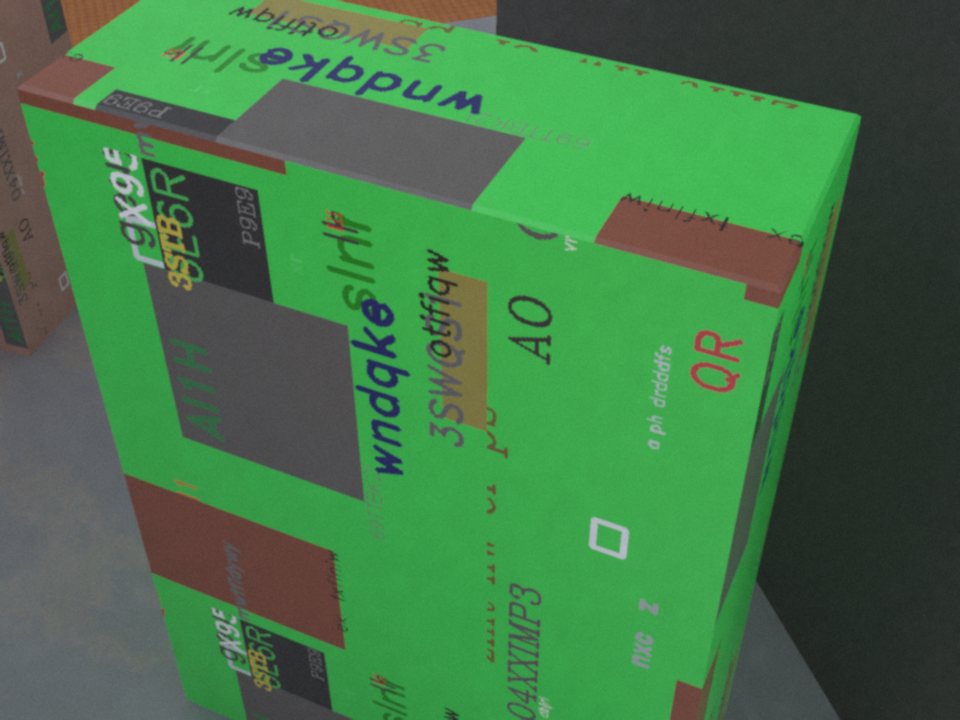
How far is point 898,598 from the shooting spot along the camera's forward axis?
0.329m

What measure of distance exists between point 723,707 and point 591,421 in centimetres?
15.4

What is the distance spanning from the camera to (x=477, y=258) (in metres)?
0.219

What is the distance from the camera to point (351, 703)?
13.34 inches

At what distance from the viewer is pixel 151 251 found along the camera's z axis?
0.840 ft

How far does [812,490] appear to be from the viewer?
1.191ft

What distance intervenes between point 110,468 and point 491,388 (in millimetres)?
255

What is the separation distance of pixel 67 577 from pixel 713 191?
284 millimetres

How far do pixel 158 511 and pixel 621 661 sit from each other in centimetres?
12.3

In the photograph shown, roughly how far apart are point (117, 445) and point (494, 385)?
0.380 ft

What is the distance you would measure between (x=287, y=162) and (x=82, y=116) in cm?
4.5

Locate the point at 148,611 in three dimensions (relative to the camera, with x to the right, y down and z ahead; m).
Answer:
(-0.106, 0.080, 0.407)

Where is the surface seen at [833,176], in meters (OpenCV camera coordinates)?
(0.061, -0.032, 0.220)

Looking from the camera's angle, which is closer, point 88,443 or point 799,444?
point 799,444

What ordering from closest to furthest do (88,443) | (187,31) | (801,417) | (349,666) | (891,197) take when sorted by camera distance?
(187,31)
(891,197)
(349,666)
(801,417)
(88,443)

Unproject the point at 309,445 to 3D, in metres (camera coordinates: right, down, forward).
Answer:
(-0.037, 0.018, 0.274)

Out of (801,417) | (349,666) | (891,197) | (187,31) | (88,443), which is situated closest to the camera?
(187,31)

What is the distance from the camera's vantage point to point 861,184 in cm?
30.5

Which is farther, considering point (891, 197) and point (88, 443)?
point (88, 443)

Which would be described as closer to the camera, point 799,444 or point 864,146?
point 864,146

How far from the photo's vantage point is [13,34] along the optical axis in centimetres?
44.4

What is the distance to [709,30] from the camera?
36.4 centimetres

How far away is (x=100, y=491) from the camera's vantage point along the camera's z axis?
1.459ft
